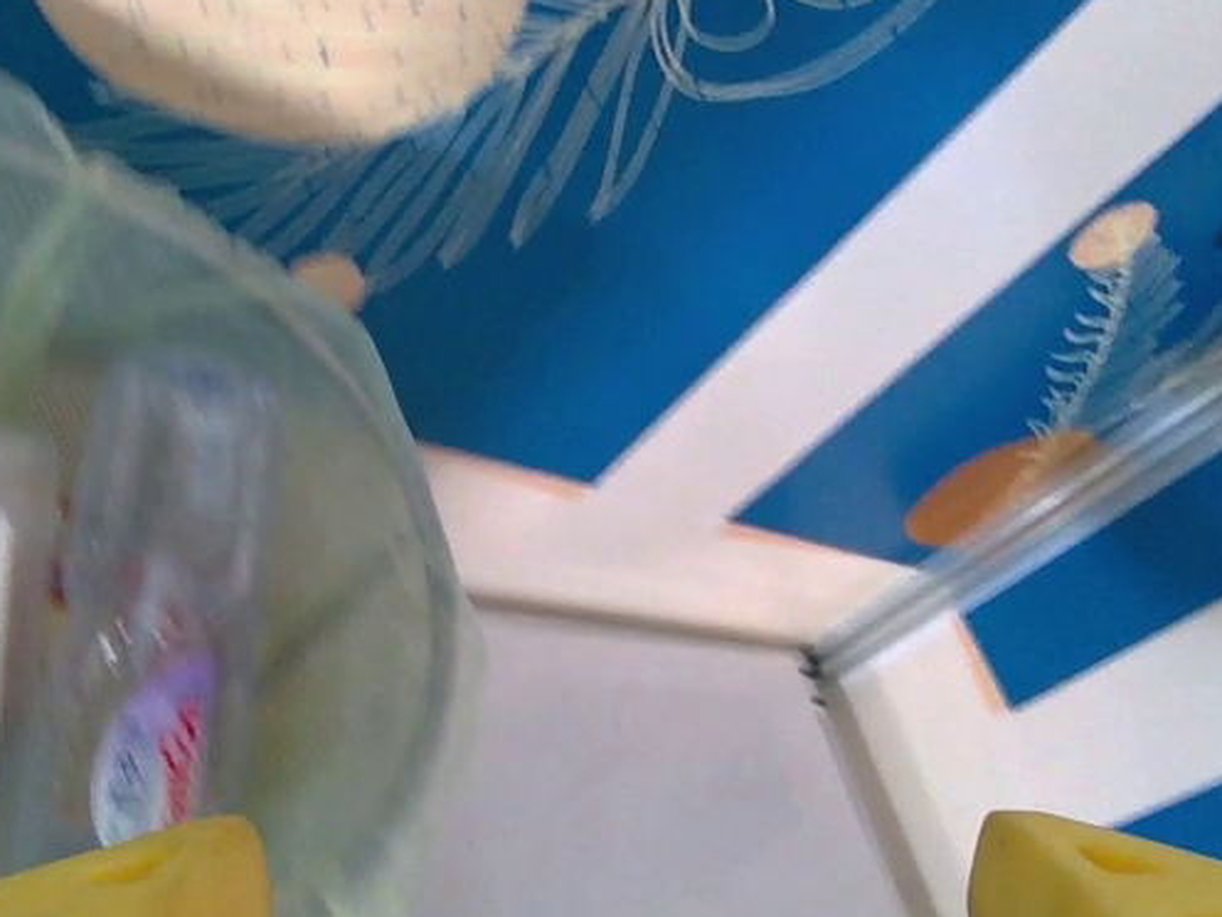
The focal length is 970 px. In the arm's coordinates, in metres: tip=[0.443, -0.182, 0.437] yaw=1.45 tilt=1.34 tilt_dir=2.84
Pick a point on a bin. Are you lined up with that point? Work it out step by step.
Bin: pixel (375, 560)
Where the gripper would land if lowered vertically: below the image
Gap right in the image ≈ 0.014 m
Gap up in the image ≈ 0.160 m
Image right, in the arm's axes = (cos(yaw), sin(yaw)) = (cos(1.45), sin(1.45)) = (0.121, 0.993)
Image up, in the arm's axes = (-sin(yaw), cos(yaw)) = (-0.993, 0.121)
Move = gap right × image right + gap up × image up = 0.014 × (0.121, 0.993) + 0.160 × (-0.993, 0.121) = (-0.157, 0.033) m
Goal = tip + move = (0.443, -0.182) + (-0.157, 0.033) = (0.286, -0.149) m
Distance to move = √((-0.157)² + 0.033²) = 0.160 m
Lined up (within 0.02 m)? 0.160 ≥ 0.02, so no
